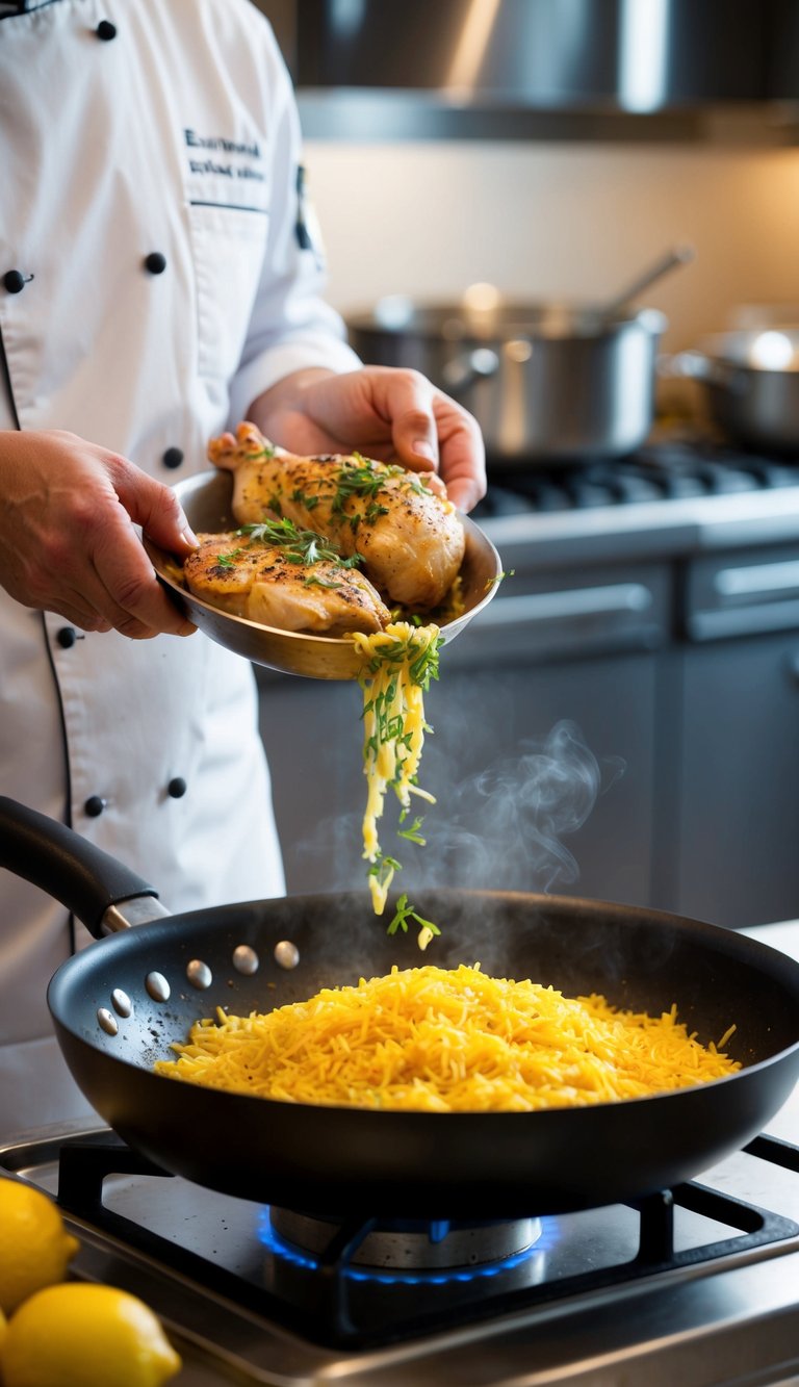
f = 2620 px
Now find how far the stock pot located at (x=529, y=370) is from the metal bowl located at (x=298, y=644).
A: 1.8 metres B: 1.2 metres C: 2.7 metres D: 4.1 metres
B: 1.2 metres
Which sits closer to the camera, the metal bowl or the stock pot located at (x=529, y=370), in this frame?
A: the metal bowl B: the stock pot
A: the metal bowl
Please tell me the depth of the grilled chicken piece located at (x=353, y=512) as seen from the camera.
A: 1.4 metres B: 0.7 metres
A: 1.4 metres
